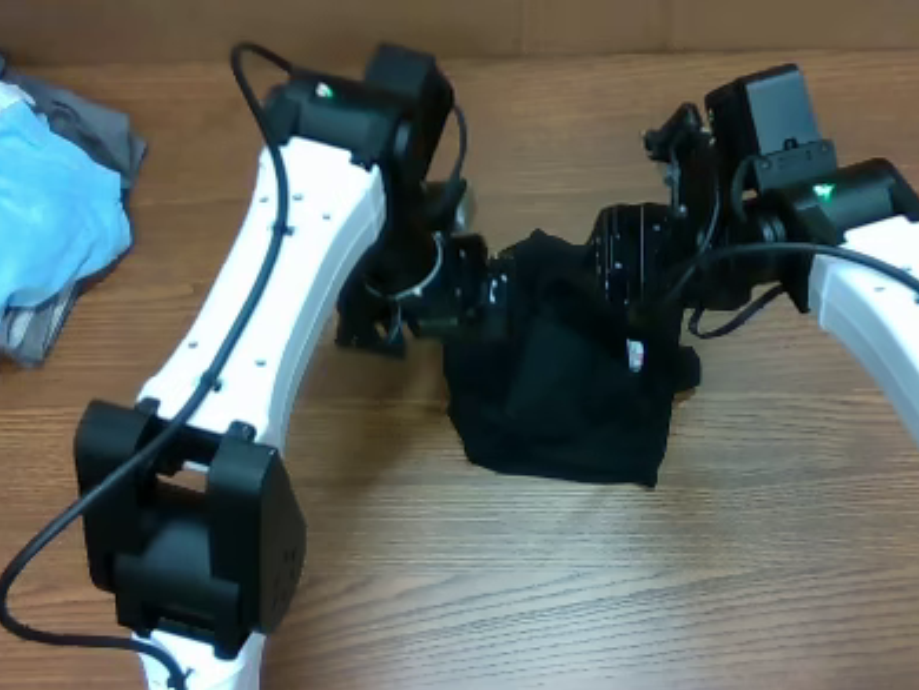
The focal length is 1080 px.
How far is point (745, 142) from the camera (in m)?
0.662
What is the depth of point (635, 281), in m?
0.741
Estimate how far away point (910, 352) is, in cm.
52.6
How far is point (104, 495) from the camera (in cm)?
50.1
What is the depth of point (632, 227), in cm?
74.1
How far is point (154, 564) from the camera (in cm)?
52.9
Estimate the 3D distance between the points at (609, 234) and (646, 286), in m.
0.048
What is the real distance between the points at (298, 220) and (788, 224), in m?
0.267
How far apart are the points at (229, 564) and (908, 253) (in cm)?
37.7
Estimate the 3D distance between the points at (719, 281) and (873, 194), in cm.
14.9
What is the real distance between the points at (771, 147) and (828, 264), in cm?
10.9
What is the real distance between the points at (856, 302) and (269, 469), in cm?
30.9
